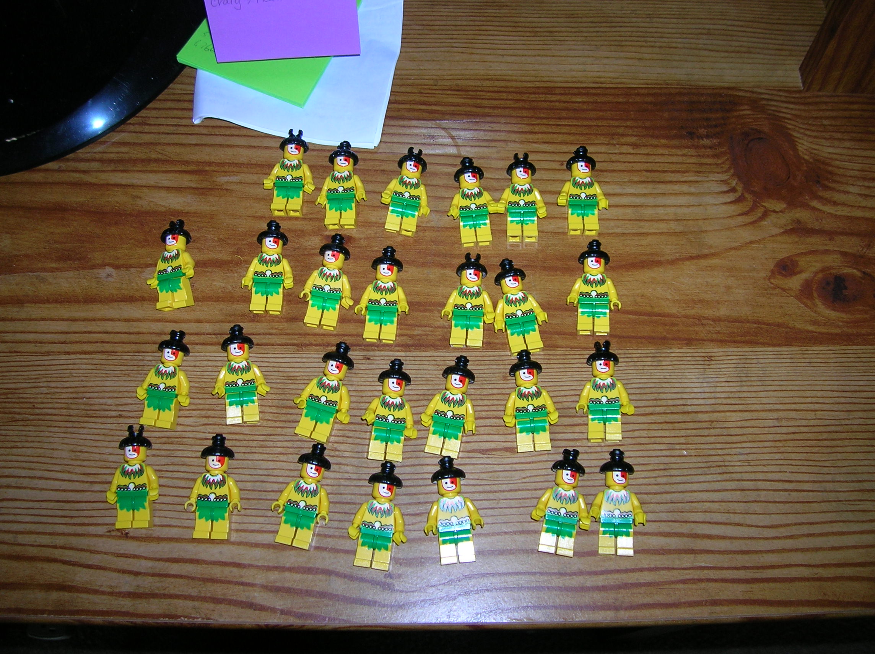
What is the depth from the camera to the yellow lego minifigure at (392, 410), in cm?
40.3
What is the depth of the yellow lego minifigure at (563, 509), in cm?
39.3
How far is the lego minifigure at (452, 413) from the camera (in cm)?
40.3
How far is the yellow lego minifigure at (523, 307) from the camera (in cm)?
42.0
